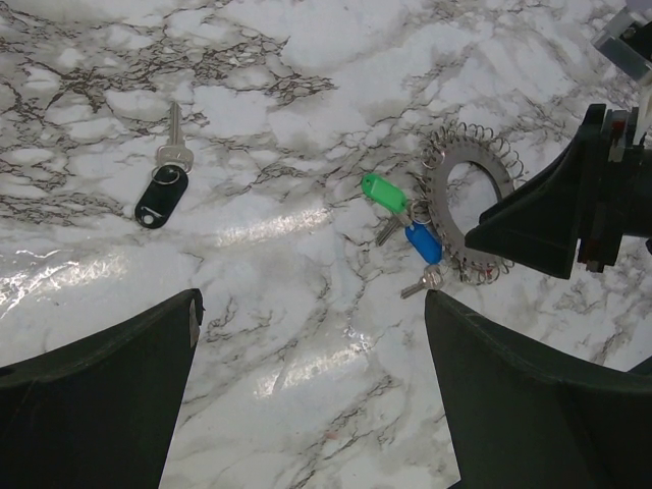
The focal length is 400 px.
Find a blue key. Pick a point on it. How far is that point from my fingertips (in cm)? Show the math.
Where the fingertips would meet: pixel (311, 299), depth ≈ 14.9 cm
Blue key: pixel (418, 233), depth ≈ 37.3 cm
Ahead = object depth - fingertip depth = 37.3 - 14.9 = 22.4 cm
Right of the fingertips ≈ 9.0 cm
Down from the fingertips ≈ -3.3 cm
Total distance = sqrt(ahead^2 + right^2 + down^2) = sqrt(22.4^2 + 9.0^2 + (-3.3)^2) = 24.4 cm
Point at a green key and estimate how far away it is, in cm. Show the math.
Position in the image: (377, 187)
Edges: (363, 179), (404, 207)
Apparent size = sqrt((404 - 363)^2 + (207 - 179)^2) = 50 px
True size ≈ 4.8 cm
Distance = focal length * true size / apparent size = 400 * 4.8 / 50 = 38.4 cm
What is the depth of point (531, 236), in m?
0.287
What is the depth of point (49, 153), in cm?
25.3
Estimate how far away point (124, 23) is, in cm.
28.2
